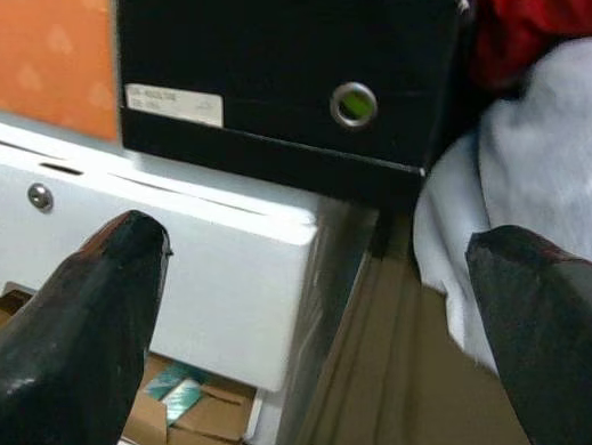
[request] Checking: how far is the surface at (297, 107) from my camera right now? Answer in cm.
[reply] 26.8 cm
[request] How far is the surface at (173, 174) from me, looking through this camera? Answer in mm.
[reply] 328 mm
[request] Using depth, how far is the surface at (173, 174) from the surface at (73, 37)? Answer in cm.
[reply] 11.0 cm
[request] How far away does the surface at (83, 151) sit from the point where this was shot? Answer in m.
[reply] 0.345 m
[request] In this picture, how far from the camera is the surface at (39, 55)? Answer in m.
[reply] 0.315 m
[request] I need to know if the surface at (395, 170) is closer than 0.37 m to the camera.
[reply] yes
